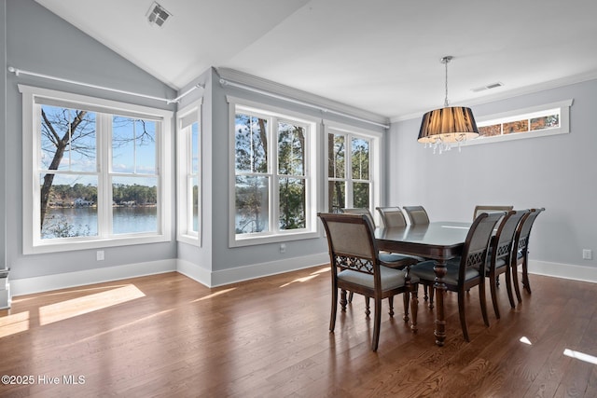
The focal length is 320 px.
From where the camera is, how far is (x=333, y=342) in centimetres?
230

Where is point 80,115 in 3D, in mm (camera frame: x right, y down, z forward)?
(-2658, -1025, 3861)

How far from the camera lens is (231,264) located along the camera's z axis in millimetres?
3936

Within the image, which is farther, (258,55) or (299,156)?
(299,156)

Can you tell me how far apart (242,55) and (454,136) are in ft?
7.97

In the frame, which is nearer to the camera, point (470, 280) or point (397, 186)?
point (470, 280)

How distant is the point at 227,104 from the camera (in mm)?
3908

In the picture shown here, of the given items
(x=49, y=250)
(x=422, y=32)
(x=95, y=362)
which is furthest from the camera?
(x=49, y=250)

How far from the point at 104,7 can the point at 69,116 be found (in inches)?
52.4

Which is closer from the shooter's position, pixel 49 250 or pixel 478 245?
pixel 478 245

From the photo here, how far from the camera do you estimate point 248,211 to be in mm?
4320

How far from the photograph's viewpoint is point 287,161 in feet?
15.5

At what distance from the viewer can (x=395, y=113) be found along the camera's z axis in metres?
5.80

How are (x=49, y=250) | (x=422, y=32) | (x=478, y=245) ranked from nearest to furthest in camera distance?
(x=478, y=245)
(x=422, y=32)
(x=49, y=250)

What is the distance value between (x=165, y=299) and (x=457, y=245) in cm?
282

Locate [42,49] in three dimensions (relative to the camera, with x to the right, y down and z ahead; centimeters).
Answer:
(-287, -167, 355)

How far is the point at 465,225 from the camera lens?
12.4ft

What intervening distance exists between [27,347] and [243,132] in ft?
10.1

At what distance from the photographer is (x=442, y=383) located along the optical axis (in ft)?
5.93

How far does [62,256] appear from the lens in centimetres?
370

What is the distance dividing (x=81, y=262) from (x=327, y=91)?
12.9 ft

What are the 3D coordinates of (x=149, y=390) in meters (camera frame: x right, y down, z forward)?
(-0.82, 1.05, 1.74)

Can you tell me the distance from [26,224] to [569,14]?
5.65m
